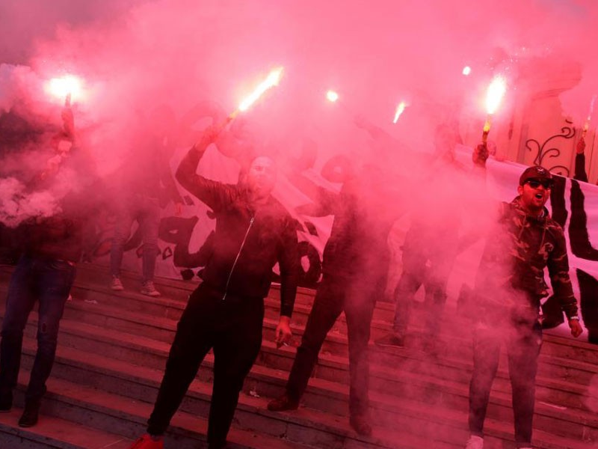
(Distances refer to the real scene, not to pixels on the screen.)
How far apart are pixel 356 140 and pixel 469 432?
3.11m

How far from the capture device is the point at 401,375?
4.56m

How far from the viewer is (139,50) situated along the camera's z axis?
500 centimetres

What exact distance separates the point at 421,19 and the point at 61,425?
3609mm

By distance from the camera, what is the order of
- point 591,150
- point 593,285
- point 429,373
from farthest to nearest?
point 591,150 > point 593,285 > point 429,373

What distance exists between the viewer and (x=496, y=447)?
391 cm

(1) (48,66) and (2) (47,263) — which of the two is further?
(1) (48,66)

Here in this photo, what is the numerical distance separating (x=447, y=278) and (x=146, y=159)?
3231mm

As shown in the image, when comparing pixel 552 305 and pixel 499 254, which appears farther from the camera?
pixel 552 305

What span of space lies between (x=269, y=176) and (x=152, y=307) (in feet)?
8.54

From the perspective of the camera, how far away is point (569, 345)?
5249 millimetres

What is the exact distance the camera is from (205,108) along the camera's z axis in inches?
245

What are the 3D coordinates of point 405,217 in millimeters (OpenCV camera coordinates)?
(1112, -74, 6000)

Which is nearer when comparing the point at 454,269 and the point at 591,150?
the point at 454,269

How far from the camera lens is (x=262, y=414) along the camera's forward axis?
12.9ft

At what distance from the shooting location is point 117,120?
5653 mm

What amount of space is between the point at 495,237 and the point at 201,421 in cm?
233

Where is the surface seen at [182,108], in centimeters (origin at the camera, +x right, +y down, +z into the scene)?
(-124, -124, 607)

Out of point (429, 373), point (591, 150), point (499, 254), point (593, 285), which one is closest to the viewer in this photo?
point (499, 254)

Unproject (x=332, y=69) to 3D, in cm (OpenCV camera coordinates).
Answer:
(29, -135, 498)

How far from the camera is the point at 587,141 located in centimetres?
787

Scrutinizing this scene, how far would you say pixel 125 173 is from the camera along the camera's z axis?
5899 mm

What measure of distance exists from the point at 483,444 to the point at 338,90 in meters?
3.17
